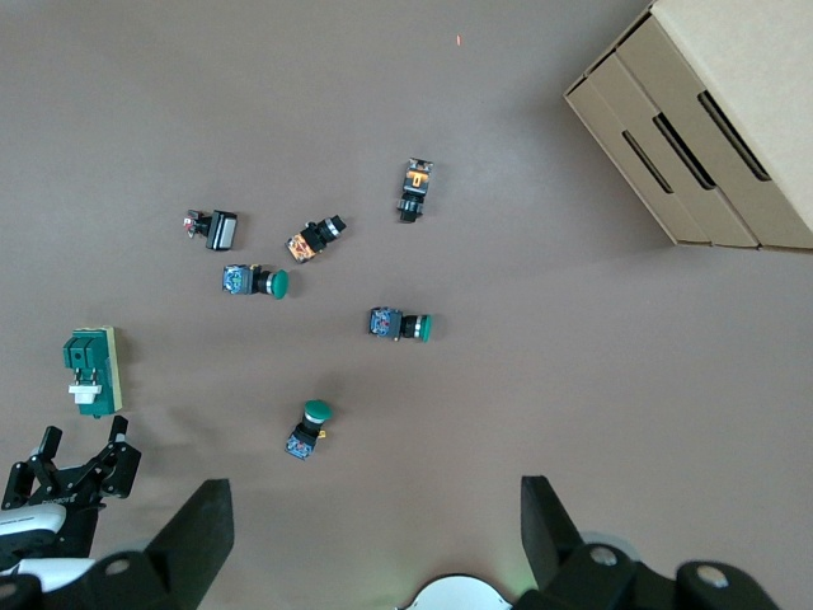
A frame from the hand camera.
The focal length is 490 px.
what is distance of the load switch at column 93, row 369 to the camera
65.2 centimetres
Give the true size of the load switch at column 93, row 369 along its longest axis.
12.3 centimetres
